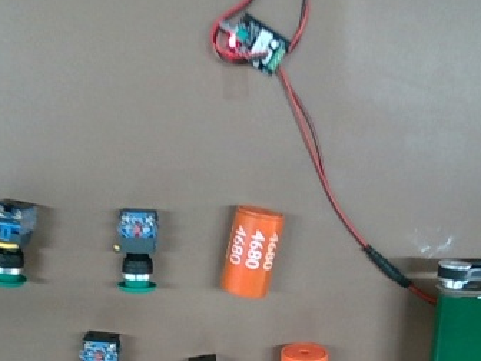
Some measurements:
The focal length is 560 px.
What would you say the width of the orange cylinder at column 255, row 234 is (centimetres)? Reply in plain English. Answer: My estimate is 4.3 centimeters.
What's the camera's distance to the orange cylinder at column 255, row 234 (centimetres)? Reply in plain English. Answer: 50.1 centimeters, roughly.
